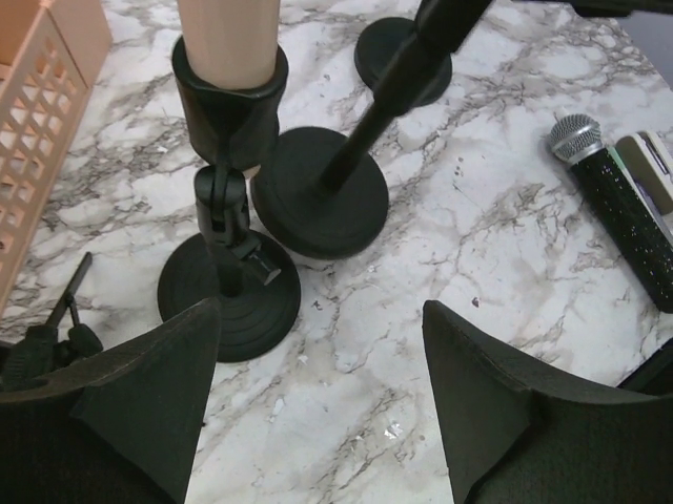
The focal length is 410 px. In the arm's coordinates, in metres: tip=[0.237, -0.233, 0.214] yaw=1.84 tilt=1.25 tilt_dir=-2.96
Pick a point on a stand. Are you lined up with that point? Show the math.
Stand: pixel (321, 194)
Where the gripper would land if lowered vertically: (272, 366)
Error right in the image ≈ 0.024 m
Error up in the image ≈ 0.120 m
Image right, in the arm's axes = (cos(yaw), sin(yaw)) = (cos(1.84), sin(1.84)) = (-0.266, 0.964)
Image up, in the arm's axes = (-sin(yaw), cos(yaw)) = (-0.964, -0.266)
Move = error right × image right + error up × image up = 0.024 × (-0.266, 0.964) + 0.120 × (-0.964, -0.266) = (-0.122, -0.009) m
New position = tip + move = (0.237, -0.233) + (-0.122, -0.009) = (0.115, -0.242) m
Length of the move = √((-0.122)² + (-0.009)²) = 0.122 m
Lined up (within 0.02 m)? 0.122 ≥ 0.02, so no
